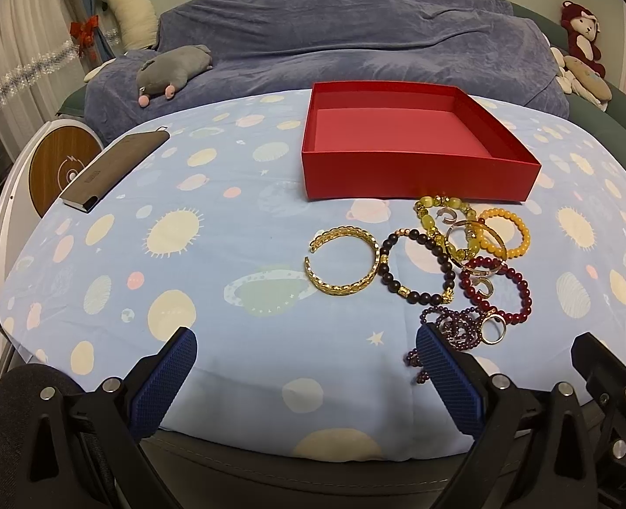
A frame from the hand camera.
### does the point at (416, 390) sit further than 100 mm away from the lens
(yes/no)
Yes

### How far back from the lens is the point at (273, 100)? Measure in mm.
~457 mm

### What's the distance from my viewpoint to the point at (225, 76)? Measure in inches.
~33.6 in

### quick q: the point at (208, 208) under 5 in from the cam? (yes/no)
No

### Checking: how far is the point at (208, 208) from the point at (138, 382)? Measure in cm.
~22.2 cm

